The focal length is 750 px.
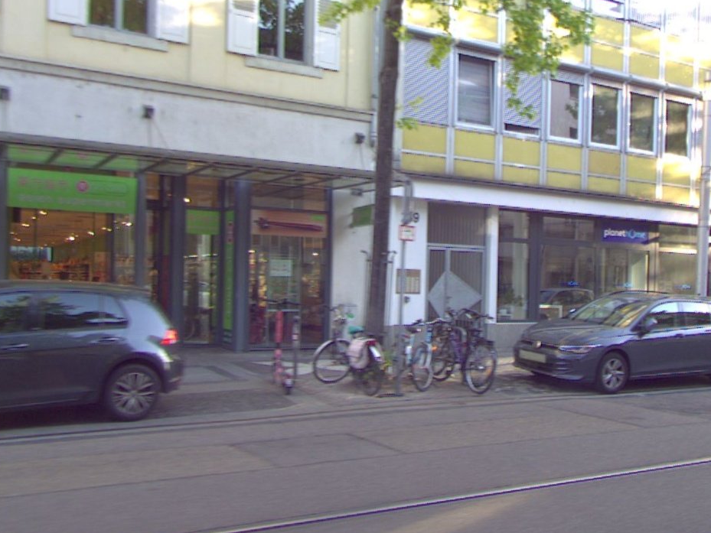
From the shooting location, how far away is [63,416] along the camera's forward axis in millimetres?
8352

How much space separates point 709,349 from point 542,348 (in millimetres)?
3234

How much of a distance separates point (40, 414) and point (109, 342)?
1.10 m

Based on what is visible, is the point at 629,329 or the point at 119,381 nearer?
the point at 119,381

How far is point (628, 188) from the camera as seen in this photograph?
1873 cm

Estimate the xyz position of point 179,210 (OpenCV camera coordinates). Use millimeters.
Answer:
(-3290, -1002, 14278)

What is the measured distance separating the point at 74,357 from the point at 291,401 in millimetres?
2639

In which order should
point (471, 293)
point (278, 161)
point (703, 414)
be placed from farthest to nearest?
point (471, 293)
point (278, 161)
point (703, 414)

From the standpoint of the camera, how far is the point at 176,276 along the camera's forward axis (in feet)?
47.0

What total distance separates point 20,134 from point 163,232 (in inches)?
164

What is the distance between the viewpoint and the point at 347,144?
14.9 meters

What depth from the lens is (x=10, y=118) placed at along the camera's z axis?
12.1 meters

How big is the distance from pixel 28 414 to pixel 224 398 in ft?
7.23

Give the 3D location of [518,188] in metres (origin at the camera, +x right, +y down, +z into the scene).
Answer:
(3.64, -1.66, 16.68)

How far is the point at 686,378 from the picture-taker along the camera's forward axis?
40.6 ft

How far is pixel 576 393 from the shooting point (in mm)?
10229

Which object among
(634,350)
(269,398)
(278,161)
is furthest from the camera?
(278,161)

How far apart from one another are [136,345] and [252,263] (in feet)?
27.2

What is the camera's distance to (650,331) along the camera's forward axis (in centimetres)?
1169

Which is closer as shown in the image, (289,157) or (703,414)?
(703,414)

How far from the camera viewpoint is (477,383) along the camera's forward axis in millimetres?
10948

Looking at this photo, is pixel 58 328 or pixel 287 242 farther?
pixel 287 242

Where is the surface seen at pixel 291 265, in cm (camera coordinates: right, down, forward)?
(-126, -1, 1498)
